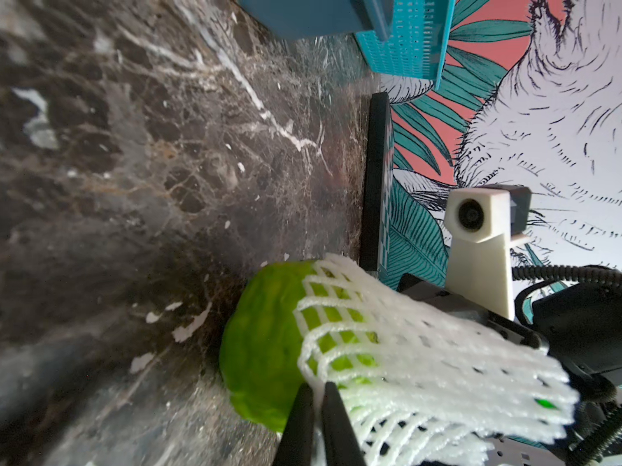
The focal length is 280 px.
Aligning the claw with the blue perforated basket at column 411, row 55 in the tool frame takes 12.3 cm right and 12.5 cm up.
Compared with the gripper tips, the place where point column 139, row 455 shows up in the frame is lower.
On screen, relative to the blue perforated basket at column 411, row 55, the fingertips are lower.
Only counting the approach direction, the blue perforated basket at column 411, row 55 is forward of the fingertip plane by 35.1 cm.
